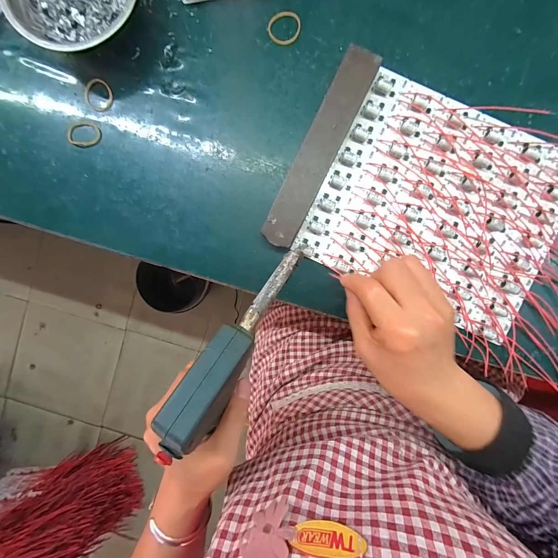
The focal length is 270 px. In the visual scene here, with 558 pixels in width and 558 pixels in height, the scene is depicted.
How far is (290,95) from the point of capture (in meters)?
0.277

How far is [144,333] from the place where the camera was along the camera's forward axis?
109.0 cm

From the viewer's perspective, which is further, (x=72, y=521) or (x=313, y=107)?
(x=72, y=521)

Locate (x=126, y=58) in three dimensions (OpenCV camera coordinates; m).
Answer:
(-0.156, -0.225, 0.277)

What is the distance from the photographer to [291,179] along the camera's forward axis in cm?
26.4

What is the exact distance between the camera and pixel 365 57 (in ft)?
0.843

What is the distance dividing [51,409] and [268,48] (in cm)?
156.2

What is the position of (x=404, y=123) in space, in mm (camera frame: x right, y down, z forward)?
(125, -154, 268)

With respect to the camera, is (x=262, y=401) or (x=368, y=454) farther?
(x=262, y=401)

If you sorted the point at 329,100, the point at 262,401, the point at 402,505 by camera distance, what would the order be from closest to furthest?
the point at 402,505, the point at 329,100, the point at 262,401

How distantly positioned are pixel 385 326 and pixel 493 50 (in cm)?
30.8

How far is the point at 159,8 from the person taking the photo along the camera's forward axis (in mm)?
275

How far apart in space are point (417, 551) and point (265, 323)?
1.117ft

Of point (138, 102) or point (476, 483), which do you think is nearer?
point (476, 483)

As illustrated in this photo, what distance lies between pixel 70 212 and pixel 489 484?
1.553 ft

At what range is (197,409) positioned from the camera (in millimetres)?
170

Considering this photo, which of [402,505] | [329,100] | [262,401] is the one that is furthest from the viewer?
[262,401]

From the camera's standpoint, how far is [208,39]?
276 millimetres

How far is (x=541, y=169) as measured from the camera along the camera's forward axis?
0.892ft

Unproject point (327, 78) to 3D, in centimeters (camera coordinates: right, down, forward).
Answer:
(4.9, -20.4, 27.5)

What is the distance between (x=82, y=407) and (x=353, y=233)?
4.593 ft

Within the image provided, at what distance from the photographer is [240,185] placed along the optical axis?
0.925 ft

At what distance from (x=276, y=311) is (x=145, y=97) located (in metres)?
0.321
